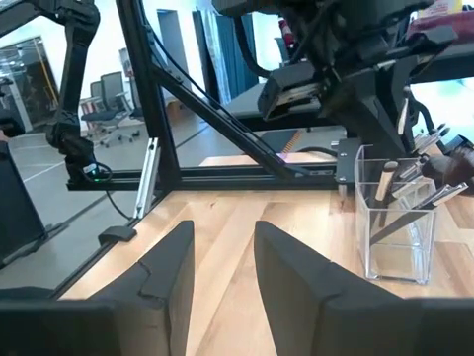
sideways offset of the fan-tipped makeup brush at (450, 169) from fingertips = Right 19cm
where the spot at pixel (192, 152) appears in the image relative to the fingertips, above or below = Above
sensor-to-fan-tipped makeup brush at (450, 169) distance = 25cm
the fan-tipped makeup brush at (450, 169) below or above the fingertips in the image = Above
